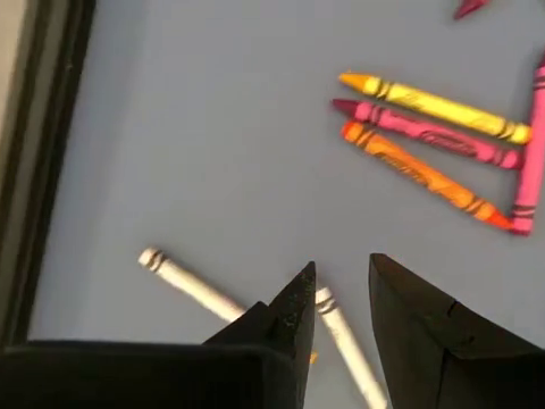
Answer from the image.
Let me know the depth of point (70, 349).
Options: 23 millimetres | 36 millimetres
36 millimetres
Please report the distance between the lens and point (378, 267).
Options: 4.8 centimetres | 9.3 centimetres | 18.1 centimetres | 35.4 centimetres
9.3 centimetres
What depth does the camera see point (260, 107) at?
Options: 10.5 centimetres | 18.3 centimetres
18.3 centimetres
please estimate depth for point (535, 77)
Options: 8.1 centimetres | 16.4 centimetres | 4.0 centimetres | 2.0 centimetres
16.4 centimetres
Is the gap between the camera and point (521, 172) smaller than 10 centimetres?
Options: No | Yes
No
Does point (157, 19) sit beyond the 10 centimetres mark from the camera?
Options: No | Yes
Yes
